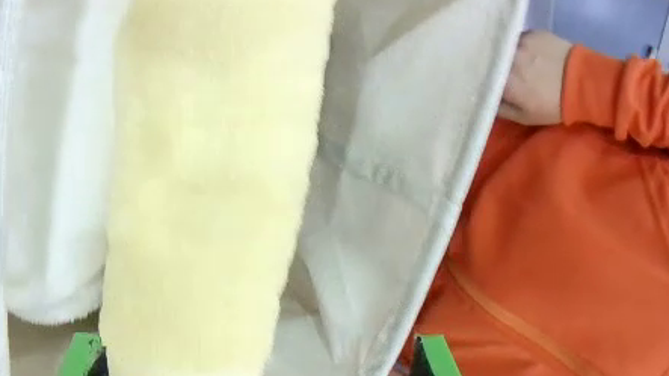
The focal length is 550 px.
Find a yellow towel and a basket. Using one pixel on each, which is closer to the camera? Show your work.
Yellow towel: at (225, 144), depth ≈ 18.3 cm
Basket: at (405, 114), depth ≈ 28.6 cm
Depths: 18.3 < 28.6
Answer: yellow towel
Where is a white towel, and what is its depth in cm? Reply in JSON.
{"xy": [59, 234], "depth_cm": 21.5}
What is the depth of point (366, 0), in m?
0.296
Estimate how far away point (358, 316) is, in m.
0.326
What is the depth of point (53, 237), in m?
0.213
